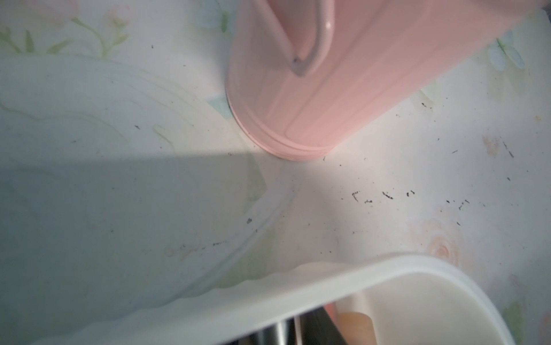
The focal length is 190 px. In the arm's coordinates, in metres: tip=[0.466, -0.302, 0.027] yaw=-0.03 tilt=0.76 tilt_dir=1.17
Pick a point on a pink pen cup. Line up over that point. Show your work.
Pink pen cup: pixel (328, 89)
Where the gripper would land: (261, 287)
Offset right in the picture ~ 0.006 m
Offset up in the picture ~ 0.073 m
Picture right, in the arm's axes = (cos(yaw), sin(yaw)) = (cos(-0.03), sin(-0.03)) = (1.000, -0.030)
Picture up, in the arm's axes = (-sin(yaw), cos(yaw)) = (0.030, 1.000)
Move = offset right * picture right + offset up * picture up = 0.006 * (1.000, -0.030) + 0.073 * (0.030, 1.000) = (0.008, 0.073) m
Goal = tip + move = (0.466, -0.302) + (0.008, 0.073) = (0.474, -0.229) m
Distance to move = sqrt(0.008**2 + 0.073**2) = 0.073 m
Lined up to begin with (within 0.02 m)? 0.073 >= 0.02, so no
